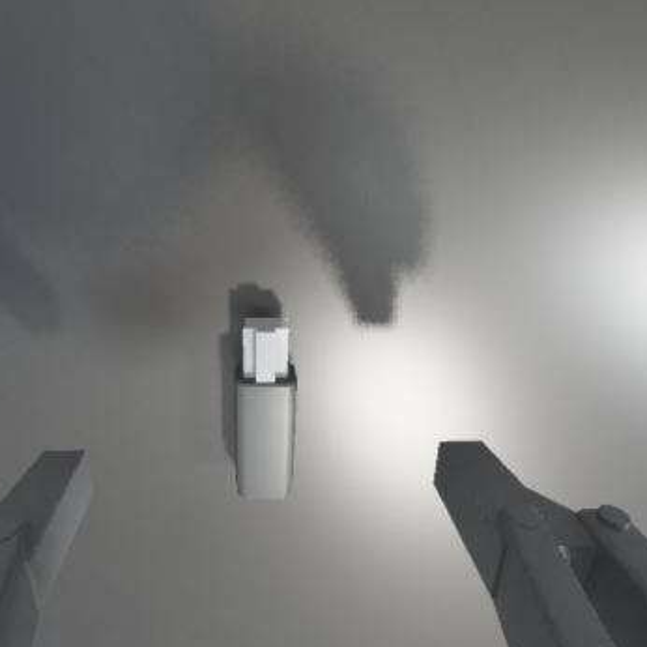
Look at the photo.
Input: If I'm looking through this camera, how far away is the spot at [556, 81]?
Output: 0.114 m.
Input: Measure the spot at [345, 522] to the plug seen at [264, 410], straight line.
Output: 0.064 m.
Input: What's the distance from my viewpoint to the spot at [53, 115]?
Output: 0.099 m.
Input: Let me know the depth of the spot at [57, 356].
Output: 0.125 m.
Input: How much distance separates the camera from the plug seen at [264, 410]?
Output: 0.126 m.
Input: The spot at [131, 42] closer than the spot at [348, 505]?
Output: Yes.
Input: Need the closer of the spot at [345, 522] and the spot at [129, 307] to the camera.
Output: The spot at [129, 307].
